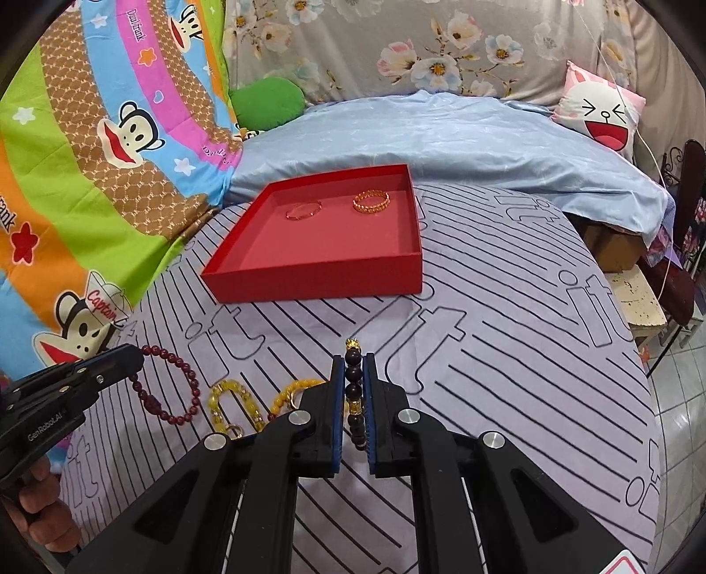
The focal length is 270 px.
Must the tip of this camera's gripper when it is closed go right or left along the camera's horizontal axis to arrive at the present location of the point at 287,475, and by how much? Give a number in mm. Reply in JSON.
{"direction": "left", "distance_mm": 18}

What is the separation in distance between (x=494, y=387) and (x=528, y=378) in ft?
0.103

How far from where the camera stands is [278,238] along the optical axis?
0.387 meters

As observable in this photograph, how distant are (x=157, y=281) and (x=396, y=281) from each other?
403mm

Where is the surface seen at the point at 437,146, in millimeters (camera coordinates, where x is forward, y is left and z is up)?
(484, -170, 310)

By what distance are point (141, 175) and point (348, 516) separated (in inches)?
26.62

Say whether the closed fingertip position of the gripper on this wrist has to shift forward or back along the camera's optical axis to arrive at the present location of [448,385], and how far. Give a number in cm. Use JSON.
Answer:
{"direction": "forward", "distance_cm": 6.7}

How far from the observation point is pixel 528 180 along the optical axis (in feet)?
1.436

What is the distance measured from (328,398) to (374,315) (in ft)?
0.561

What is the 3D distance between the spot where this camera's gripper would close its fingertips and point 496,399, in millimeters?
126

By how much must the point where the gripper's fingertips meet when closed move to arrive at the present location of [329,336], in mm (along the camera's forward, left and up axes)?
(121, 24, 1)

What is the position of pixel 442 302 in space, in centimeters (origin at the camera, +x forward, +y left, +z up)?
(25.4, -8.4, -0.5)

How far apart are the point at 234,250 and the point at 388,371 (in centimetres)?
26.0

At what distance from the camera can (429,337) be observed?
9.04 inches

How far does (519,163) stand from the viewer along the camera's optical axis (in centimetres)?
42.5

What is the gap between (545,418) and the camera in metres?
0.155

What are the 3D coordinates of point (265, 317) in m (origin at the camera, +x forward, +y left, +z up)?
(0.280, 0.094, -0.022)

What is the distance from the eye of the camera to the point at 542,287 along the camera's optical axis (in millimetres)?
238

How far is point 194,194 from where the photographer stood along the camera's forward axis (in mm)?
515

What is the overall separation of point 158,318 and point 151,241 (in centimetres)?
20.4

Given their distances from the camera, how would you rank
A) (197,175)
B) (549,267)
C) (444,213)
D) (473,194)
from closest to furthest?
(549,267), (444,213), (473,194), (197,175)

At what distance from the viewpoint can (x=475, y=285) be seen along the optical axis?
26.0 centimetres

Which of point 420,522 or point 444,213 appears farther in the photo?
point 444,213

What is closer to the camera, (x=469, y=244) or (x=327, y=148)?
(x=469, y=244)

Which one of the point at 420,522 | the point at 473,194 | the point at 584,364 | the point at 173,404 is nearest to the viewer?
the point at 420,522

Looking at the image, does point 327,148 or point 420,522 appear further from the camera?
point 327,148

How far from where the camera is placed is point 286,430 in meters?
0.072
